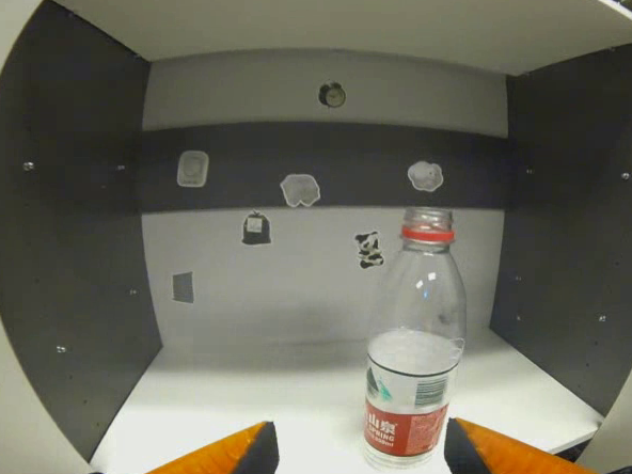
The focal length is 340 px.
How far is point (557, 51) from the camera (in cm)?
26.5
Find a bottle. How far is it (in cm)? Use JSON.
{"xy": [419, 319], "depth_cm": 20.2}
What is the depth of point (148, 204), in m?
0.368
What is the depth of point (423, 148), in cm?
41.6
